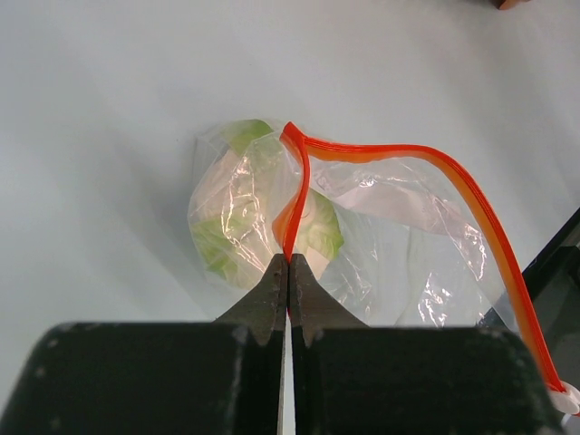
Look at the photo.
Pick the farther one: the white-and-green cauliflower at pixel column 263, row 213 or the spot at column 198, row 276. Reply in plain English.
The spot at column 198, row 276 is the more distant one.
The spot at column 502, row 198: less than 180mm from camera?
no
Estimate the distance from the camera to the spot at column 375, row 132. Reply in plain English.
Looks like 361mm.
